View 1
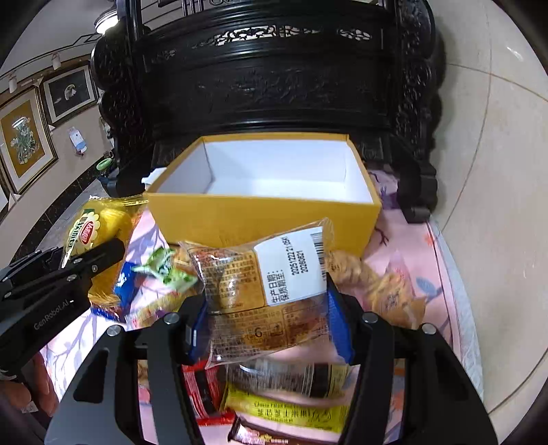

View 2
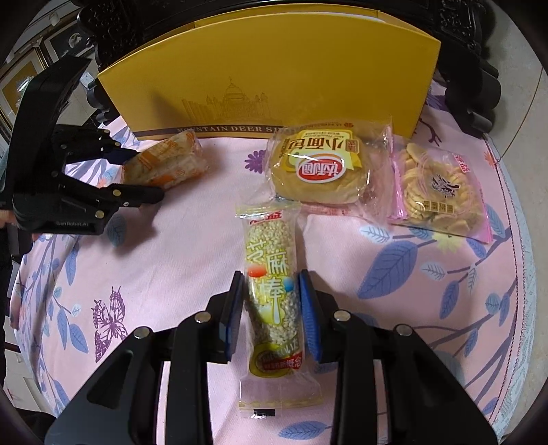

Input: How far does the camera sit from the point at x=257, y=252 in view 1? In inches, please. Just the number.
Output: 3.9
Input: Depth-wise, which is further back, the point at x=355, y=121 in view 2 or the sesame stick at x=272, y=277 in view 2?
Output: point at x=355, y=121 in view 2
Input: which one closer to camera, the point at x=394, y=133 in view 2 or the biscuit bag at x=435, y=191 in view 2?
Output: biscuit bag at x=435, y=191 in view 2
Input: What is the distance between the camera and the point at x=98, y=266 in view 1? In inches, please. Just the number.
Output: 4.2
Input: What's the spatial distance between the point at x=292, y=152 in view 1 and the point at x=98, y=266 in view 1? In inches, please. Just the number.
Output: 15.7
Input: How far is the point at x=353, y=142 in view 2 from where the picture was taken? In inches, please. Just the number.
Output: 4.8
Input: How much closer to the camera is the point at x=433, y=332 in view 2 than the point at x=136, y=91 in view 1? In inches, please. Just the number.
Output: 11.1
